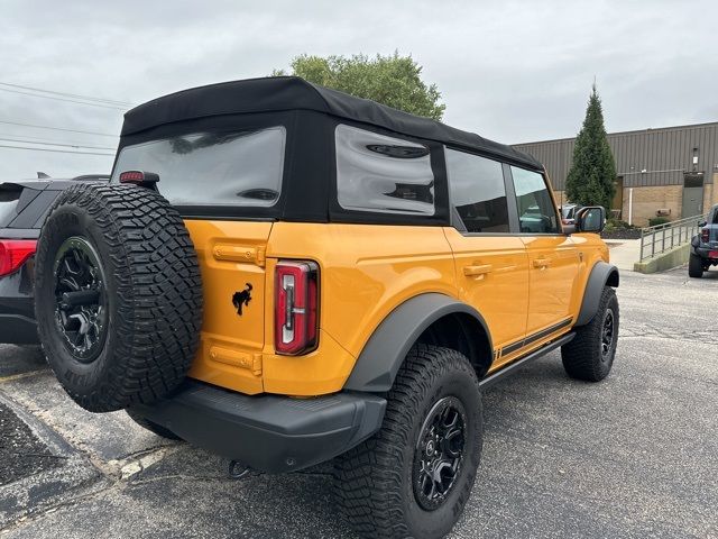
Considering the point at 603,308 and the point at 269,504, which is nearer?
the point at 269,504

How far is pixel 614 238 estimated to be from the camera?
22500mm

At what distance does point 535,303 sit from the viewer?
344 centimetres

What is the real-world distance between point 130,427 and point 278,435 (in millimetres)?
2132

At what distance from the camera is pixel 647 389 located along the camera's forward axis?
446 centimetres

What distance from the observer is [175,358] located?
1.95m

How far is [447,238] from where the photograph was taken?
2596mm

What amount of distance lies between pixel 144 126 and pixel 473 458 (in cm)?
234

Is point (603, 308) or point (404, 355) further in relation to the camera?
point (603, 308)

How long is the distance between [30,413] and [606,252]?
4.84 m

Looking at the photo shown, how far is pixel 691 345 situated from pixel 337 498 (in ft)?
18.0

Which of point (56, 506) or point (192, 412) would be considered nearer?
point (192, 412)

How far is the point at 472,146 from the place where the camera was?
119 inches

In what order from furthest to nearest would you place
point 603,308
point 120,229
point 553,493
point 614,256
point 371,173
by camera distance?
point 614,256 → point 603,308 → point 553,493 → point 371,173 → point 120,229

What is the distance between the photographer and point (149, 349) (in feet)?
6.13

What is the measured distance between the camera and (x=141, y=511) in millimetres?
2543

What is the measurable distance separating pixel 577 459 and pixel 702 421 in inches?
51.8

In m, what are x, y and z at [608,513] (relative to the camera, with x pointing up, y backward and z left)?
(-1.20, -2.59, -1.23)

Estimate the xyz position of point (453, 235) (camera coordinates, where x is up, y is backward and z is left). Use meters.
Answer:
(0.17, -2.67, -0.48)

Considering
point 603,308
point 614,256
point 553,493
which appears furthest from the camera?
point 614,256

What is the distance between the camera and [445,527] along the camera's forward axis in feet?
7.68

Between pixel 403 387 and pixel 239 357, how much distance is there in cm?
67

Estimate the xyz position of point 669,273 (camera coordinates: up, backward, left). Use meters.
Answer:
(-0.10, -14.08, -8.29)
